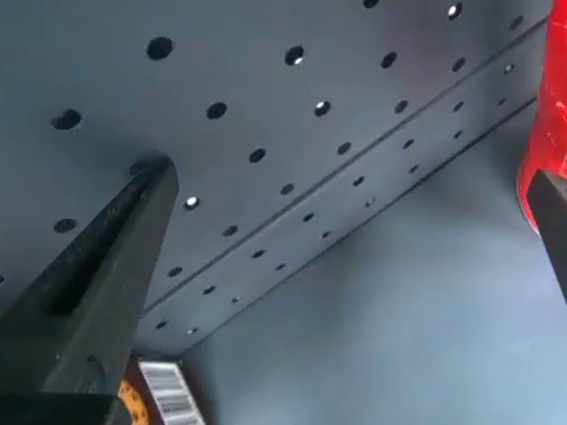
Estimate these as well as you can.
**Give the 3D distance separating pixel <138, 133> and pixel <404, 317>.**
about 138 millimetres

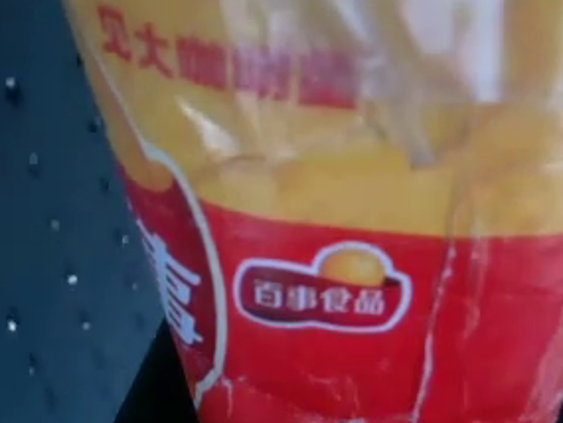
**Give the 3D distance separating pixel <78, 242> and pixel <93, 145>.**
about 37 millimetres

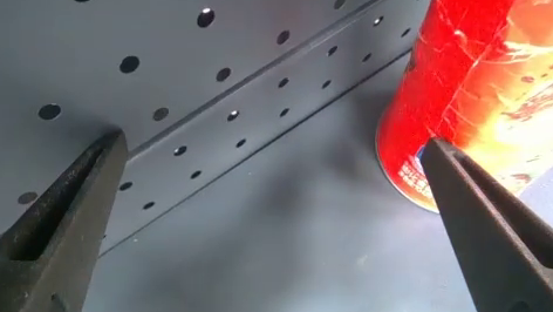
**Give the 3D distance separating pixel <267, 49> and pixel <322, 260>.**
about 91 millimetres

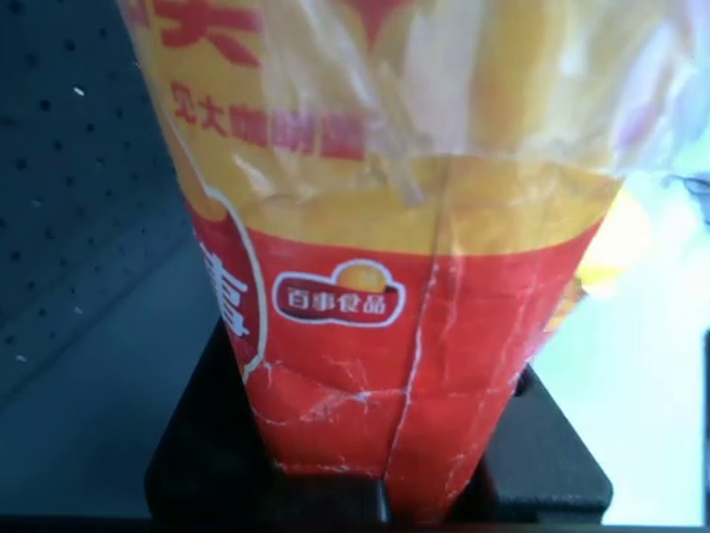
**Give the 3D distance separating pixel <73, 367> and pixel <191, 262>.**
about 124 millimetres

